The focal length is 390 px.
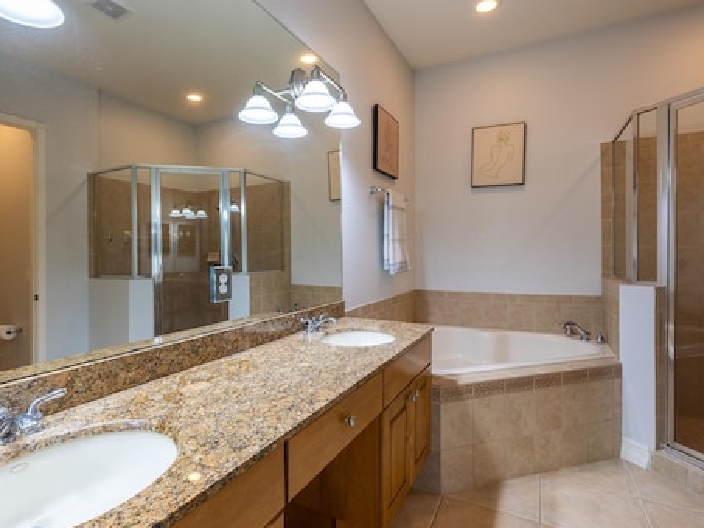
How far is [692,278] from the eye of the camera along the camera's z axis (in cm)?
237

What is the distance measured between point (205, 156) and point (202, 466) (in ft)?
3.38

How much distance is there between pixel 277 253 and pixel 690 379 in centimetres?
247

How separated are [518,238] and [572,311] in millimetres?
633

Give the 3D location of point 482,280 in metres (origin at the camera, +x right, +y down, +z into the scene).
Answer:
(1.01, 0.12, 3.15)

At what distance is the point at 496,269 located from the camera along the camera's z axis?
311 cm

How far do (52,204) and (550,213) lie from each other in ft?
9.91

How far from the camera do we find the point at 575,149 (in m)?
2.86

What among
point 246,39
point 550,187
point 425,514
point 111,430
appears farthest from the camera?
point 550,187

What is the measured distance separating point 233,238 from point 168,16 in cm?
79

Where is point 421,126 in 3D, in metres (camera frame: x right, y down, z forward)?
(0.58, -1.18, 3.26)

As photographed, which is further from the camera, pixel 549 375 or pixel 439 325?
pixel 439 325

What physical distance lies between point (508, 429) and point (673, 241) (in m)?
1.42

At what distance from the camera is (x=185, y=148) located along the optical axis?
1.26 metres

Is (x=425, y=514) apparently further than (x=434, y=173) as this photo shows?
No

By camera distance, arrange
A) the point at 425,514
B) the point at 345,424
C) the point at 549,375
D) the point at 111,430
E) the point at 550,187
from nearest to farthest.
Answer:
the point at 111,430 < the point at 345,424 < the point at 425,514 < the point at 549,375 < the point at 550,187

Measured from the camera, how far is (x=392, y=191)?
2661 millimetres

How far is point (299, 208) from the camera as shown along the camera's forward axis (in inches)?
72.4

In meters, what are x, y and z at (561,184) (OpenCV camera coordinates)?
(1.52, -0.60, 2.91)

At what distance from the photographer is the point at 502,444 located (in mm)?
2088

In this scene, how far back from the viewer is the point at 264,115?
1547 millimetres

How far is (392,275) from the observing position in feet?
9.22
